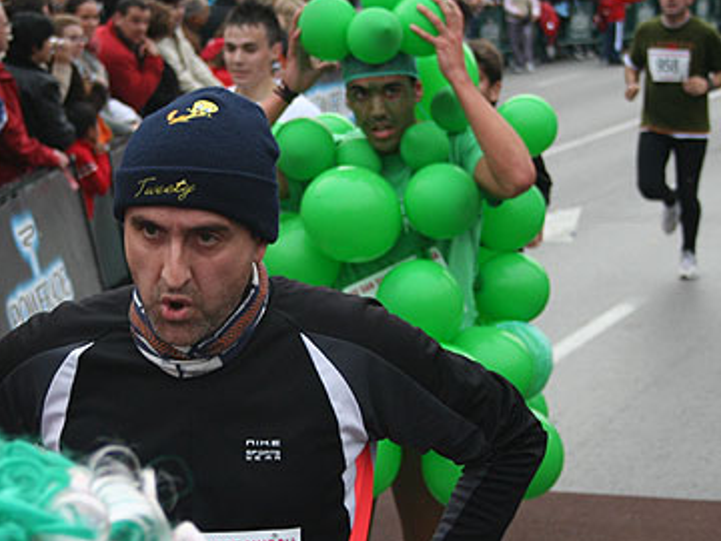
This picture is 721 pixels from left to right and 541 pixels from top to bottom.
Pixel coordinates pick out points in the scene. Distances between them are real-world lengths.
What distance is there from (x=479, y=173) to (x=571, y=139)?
15416 mm

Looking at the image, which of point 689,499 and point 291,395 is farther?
point 689,499

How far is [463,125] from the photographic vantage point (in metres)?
5.10

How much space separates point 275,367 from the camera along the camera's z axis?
8.69ft

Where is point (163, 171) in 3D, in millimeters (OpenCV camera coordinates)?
(-311, -156, 2495)

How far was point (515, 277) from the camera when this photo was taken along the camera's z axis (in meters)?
5.37

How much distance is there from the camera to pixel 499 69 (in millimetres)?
7065

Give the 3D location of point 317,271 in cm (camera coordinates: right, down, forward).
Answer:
(-14, 0, 498)

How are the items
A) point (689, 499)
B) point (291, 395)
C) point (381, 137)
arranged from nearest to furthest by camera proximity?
point (291, 395) < point (381, 137) < point (689, 499)

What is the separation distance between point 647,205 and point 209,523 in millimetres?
12910

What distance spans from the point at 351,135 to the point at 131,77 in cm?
667

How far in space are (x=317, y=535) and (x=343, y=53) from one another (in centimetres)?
270

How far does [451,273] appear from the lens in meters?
5.15

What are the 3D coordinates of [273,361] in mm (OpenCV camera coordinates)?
(-145, 152, 2650)

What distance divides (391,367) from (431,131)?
7.78 ft

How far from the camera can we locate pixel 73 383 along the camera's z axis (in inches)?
104

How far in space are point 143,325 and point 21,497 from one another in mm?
1403

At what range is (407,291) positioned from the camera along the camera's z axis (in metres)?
4.72

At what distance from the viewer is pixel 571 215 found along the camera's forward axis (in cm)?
1462

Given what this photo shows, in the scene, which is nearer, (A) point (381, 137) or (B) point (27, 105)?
(A) point (381, 137)

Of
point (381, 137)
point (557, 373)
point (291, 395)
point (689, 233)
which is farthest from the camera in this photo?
point (689, 233)

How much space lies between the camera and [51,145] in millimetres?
9604

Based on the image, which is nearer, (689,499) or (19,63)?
(689,499)
